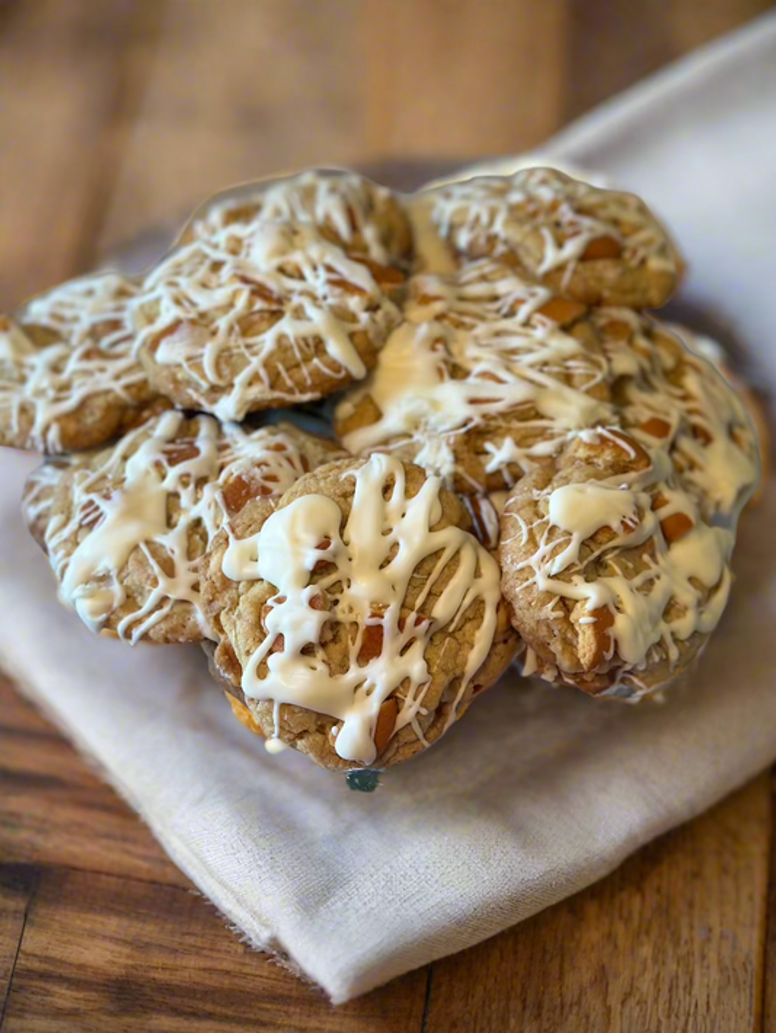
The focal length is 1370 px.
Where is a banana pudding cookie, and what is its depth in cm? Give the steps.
Pixel: (357, 611)
Edges: (302, 477), (412, 754)
Size in pixels = sqrt((412 - 302)^2 + (754 - 477)^2) = 298 px
True size ≈ 7.0 cm
Distance from the camera = focal length * true size / size in pixels = 1370 * 7.0 / 298 = 32.2 cm
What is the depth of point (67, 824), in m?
0.375
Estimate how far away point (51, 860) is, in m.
0.367
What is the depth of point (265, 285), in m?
0.357
